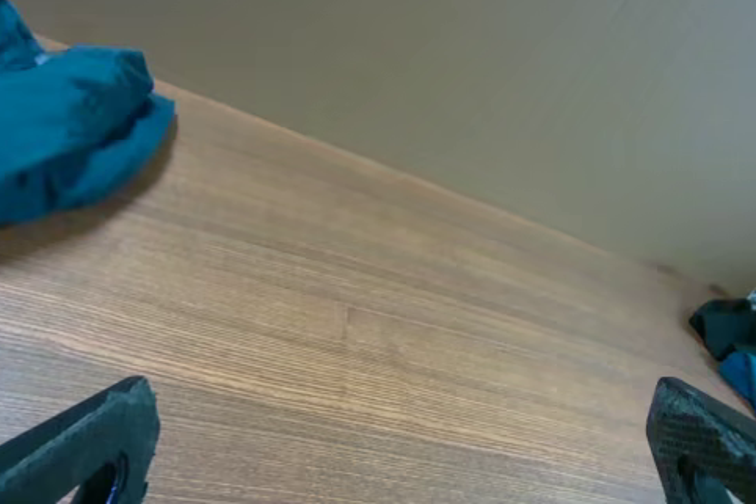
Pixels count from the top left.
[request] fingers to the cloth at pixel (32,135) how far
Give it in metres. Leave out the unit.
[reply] 0.305
